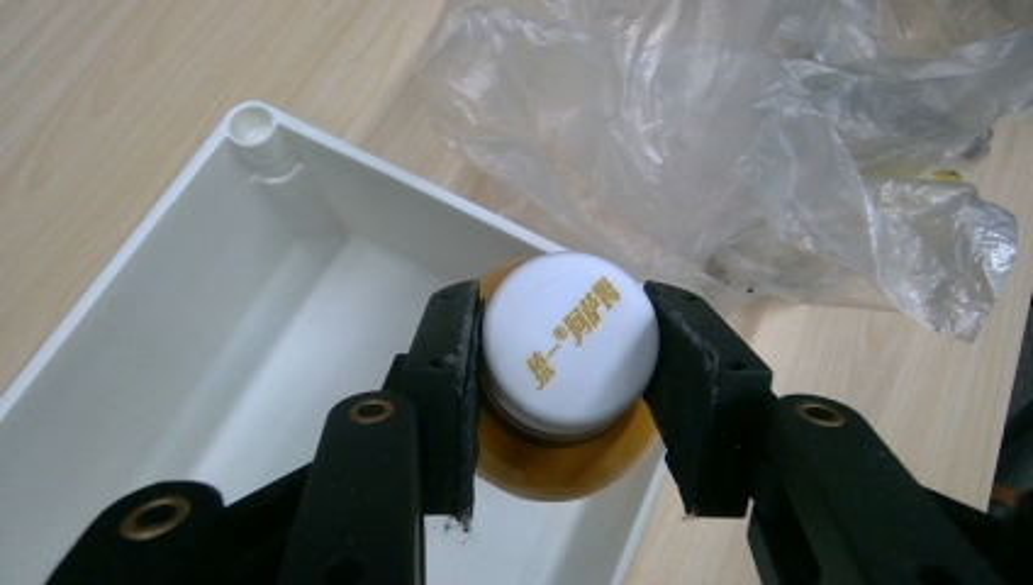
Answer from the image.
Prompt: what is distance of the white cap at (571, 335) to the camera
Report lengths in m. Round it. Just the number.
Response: 0.09

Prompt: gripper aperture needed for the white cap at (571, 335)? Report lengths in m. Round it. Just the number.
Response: 0.03

